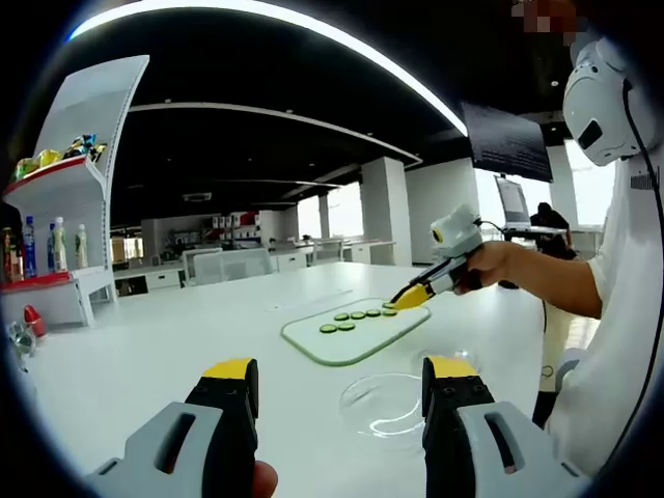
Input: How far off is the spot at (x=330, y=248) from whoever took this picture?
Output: 119.0 in.
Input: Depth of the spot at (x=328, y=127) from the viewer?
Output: 119.4 in.
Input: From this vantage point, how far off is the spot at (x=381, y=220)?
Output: 182.6 in.
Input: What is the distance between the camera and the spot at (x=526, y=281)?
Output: 10.0 in.
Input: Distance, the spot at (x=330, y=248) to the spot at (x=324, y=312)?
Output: 99.7 in.
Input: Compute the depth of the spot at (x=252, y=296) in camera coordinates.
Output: 27.5 in.
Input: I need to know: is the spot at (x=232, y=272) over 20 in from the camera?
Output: Yes.
